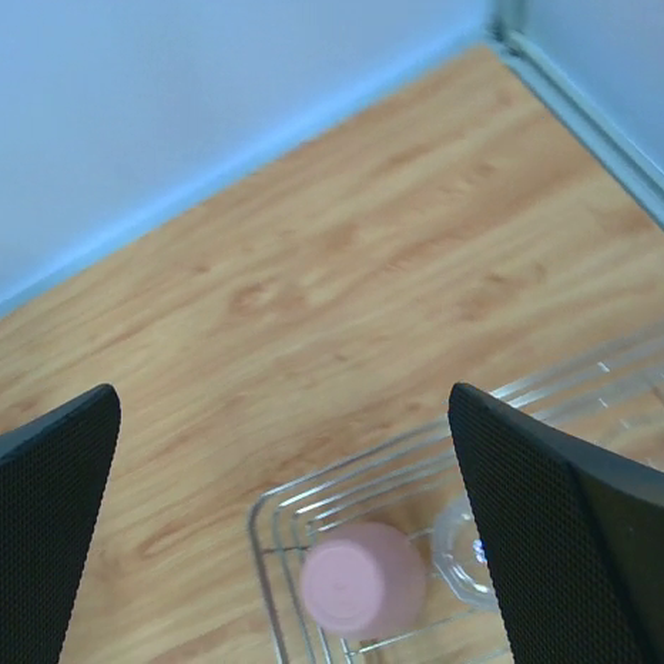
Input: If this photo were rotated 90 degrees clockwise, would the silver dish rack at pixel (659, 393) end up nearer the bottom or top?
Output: bottom
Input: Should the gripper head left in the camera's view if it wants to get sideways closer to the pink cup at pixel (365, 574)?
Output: no
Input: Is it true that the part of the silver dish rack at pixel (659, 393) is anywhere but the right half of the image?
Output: no
